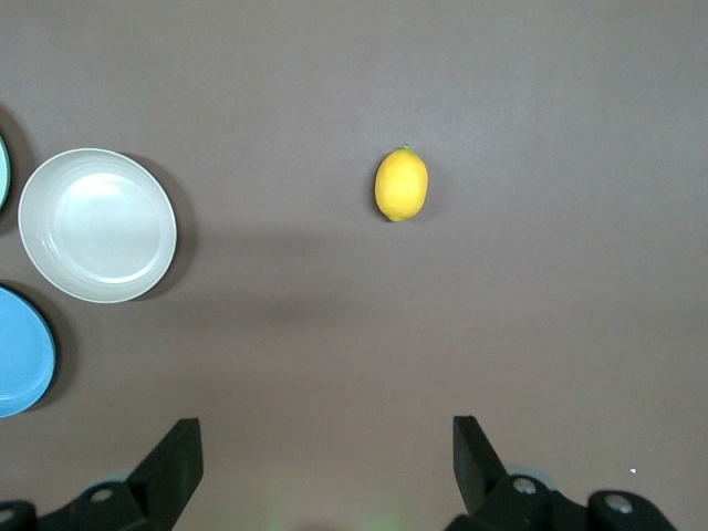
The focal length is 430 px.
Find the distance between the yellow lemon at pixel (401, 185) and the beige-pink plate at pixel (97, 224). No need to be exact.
40 cm.
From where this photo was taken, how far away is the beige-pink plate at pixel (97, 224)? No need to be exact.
56 cm.
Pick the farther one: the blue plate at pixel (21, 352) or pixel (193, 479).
The blue plate at pixel (21, 352).
